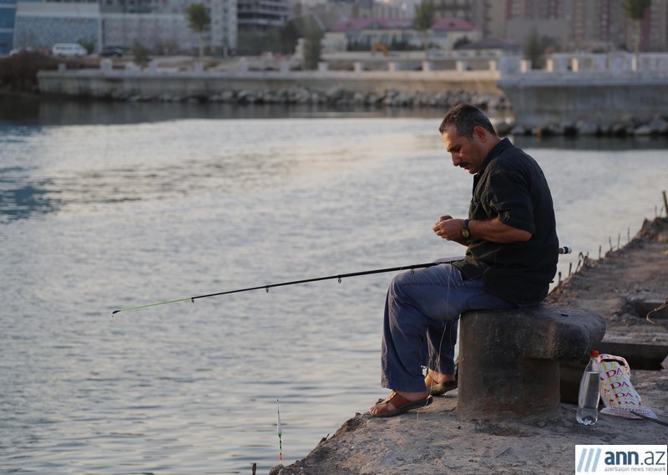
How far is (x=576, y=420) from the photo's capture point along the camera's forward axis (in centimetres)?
596

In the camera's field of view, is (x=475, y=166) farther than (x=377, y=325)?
No

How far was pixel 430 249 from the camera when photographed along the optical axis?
1677cm

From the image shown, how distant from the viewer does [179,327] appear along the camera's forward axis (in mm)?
11867

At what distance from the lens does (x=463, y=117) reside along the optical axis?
582cm

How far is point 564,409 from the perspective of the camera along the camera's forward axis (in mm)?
6172

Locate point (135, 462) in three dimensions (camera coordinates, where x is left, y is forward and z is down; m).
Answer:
(1.24, 7.70, 1.41)

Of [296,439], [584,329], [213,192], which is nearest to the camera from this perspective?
[584,329]

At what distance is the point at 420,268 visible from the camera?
620 cm

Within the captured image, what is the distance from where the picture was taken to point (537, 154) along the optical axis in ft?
109

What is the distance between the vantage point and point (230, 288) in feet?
45.3

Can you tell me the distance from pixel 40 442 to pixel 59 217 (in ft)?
41.8

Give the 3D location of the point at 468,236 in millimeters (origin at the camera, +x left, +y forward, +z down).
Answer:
(-628, 5777, -6)

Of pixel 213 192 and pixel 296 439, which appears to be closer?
pixel 296 439

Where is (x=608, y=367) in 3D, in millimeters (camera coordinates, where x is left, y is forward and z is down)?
(-1378, 6199, 652)

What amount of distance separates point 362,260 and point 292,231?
3.02 metres

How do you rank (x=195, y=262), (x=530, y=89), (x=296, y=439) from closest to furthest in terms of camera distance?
1. (x=296, y=439)
2. (x=195, y=262)
3. (x=530, y=89)

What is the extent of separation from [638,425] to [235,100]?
6860cm

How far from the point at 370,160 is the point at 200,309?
19.9m

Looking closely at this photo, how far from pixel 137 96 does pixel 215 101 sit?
5.67m

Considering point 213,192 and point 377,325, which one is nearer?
point 377,325

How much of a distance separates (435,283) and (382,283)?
326 inches

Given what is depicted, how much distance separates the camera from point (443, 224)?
5.87 m
